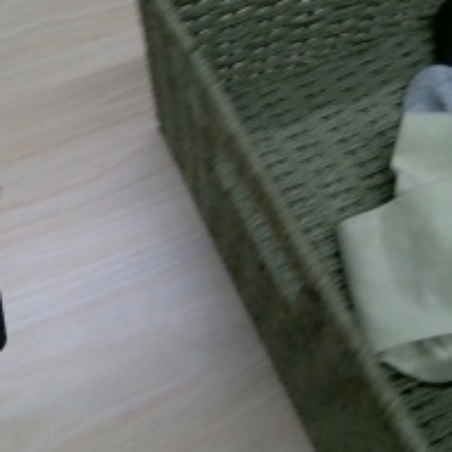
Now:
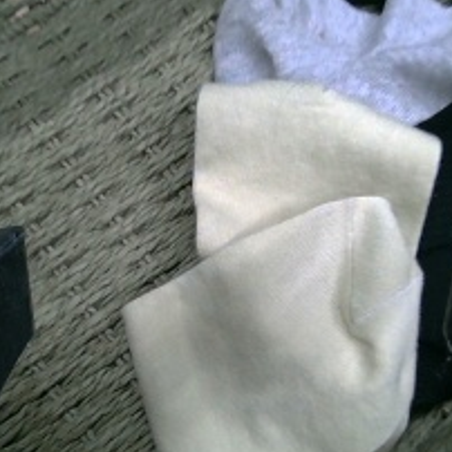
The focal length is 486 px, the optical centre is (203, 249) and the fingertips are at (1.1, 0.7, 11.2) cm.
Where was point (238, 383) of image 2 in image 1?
[413, 265]
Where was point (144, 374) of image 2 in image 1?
[349, 259]
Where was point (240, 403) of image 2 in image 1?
[413, 278]
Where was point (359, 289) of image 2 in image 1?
out of view
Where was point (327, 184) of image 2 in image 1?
out of view
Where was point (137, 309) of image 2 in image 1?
[350, 224]
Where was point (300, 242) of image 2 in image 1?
out of view
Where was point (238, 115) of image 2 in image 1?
[426, 127]
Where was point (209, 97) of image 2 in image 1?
[410, 116]
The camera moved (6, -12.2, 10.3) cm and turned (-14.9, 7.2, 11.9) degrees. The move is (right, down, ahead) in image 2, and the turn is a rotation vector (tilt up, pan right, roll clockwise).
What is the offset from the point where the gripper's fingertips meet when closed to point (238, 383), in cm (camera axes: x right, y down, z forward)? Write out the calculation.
Match in image 1: (413, 265)
Lens distortion: small
Corrected for the turn = (413, 265) rotated by (14.9, -7.2, -11.9) degrees = (336, 102)
Shift in y = 102 - 383 = -281 px
Pixels from centre = 102 - 249 = -147 px
Depth = (focal length * move down - pixels from centre * move ahead) / shift = (486 * (-12.2) - (-147) * 10.3) / (-281) = (-5929.2 - (-1514.1)) / (-281) = -4415.1 / (-281) = 15.7 cm
Right of the camera = (x - centre x) * depth / focal length = (238 - 203) * 15.7 / 486 = 1.1 cm
Down from the camera = (y - centre y) * depth / focal length = (383 - 249) * 15.7 / 486 = 4.3 cm
Offset = (right, down, depth) - fingertips = (1.1, 4.3, 15.7) - (1.1, 0.7, 11.2) = (0.0, 3.6, 4.5) cm
Between the fingers? no
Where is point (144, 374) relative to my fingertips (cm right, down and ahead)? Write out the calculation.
Match in image 1: (349, 259)
Lens distortion: small
Corrected for the turn = (349, 259) rotated by (14.9, -7.2, -11.9) degrees = (274, 108)
Shift in y = 108 - 374 = -266 px
Pixels from centre = 108 - 249 = -141 px
Depth = (focal length * move down - pixels from centre * move ahead) / shift = (486 * (-12.2) - (-141) * 10.3) / (-266) = (-5929.2 - (-1452.3)) / (-266) = -4476.9 / (-266) = 16.8 cm
Right of the camera = (x - centre x) * depth / focal length = (144 - 203) * 16.8 / 486 = -2.0 cm
Down from the camera = (y - centre y) * depth / focal length = (374 - 249) * 16.8 / 486 = 4.3 cm
Offset = (right, down, depth) - fingertips = (-2.0, 4.3, 16.8) - (1.1, 0.7, 11.2) = (-3.1, 3.6, 5.6) cm
Between the fingers? no
